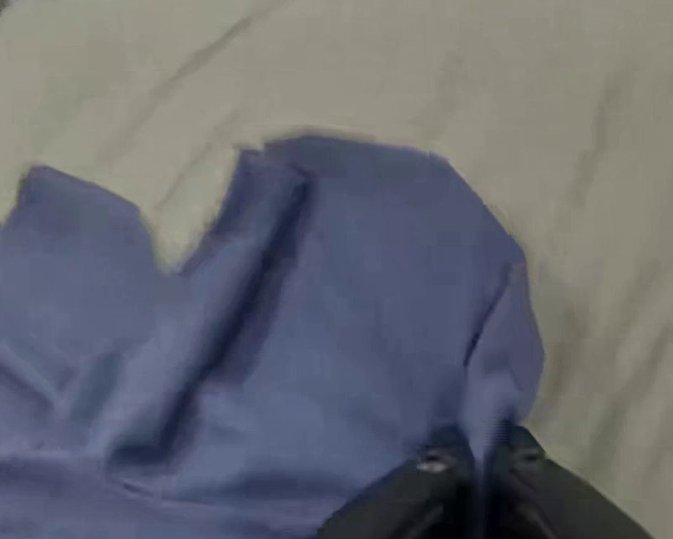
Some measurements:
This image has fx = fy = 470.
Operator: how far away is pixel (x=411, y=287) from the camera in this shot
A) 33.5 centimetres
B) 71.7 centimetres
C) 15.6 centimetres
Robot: C)
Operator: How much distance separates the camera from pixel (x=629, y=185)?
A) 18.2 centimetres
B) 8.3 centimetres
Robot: A)
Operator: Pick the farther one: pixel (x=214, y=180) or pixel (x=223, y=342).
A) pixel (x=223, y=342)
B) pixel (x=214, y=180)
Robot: B)
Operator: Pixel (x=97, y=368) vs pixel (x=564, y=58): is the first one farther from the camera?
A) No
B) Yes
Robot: A)
